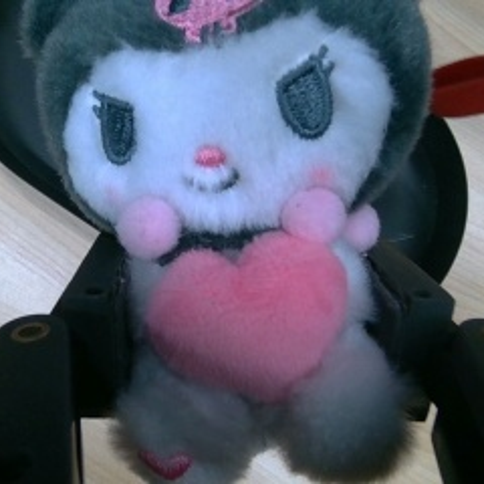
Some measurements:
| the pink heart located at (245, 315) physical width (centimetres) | 3.1 |
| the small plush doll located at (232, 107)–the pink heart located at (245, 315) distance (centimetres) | 3.4 |
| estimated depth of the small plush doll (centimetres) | 7.1 |
